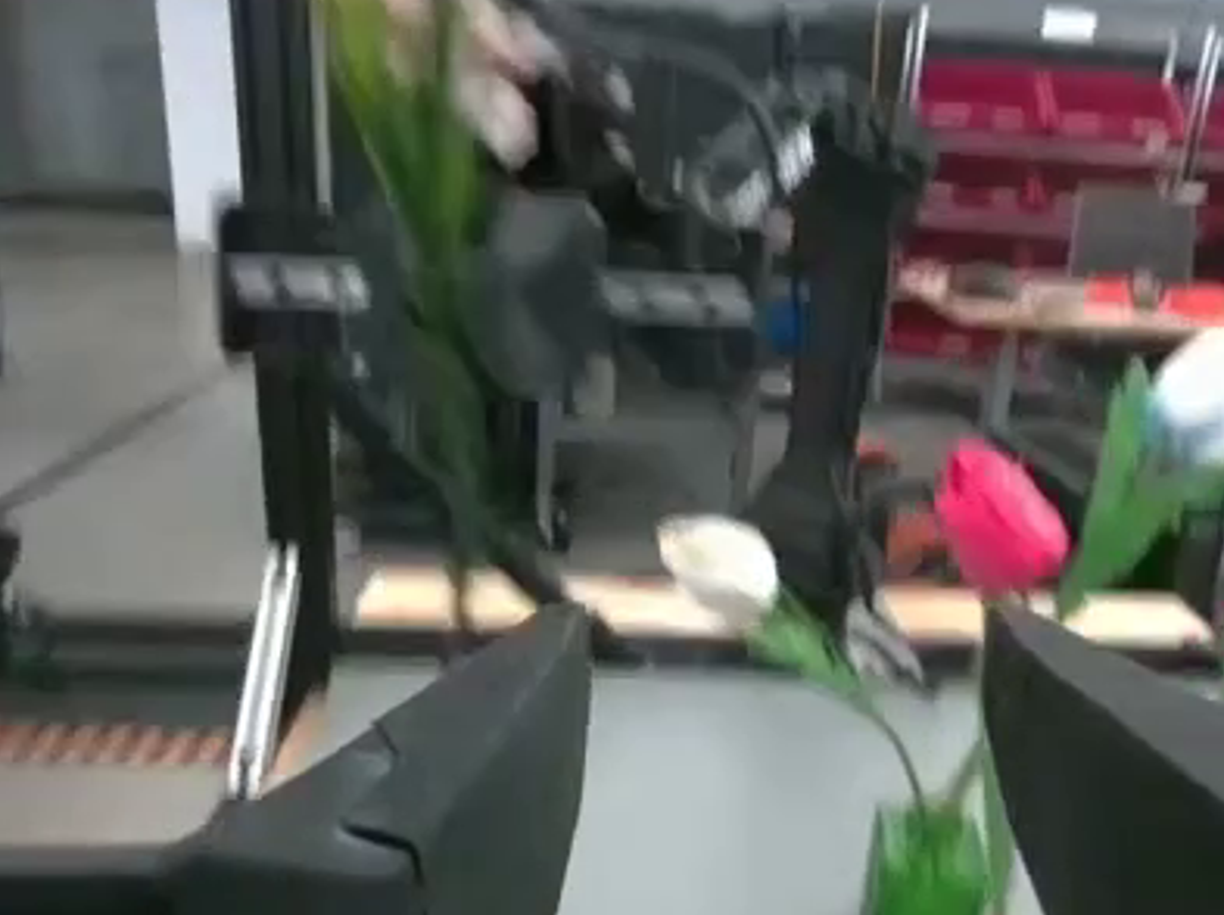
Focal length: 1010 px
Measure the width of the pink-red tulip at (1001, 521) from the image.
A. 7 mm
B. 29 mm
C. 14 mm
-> B
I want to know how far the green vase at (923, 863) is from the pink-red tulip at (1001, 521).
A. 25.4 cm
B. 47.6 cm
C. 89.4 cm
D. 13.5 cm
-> A
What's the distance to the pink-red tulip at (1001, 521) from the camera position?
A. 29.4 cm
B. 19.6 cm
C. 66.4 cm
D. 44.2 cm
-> A
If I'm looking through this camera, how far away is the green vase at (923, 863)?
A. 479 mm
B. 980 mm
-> A
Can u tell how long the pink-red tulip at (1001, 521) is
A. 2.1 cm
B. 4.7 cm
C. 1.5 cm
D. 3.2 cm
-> B
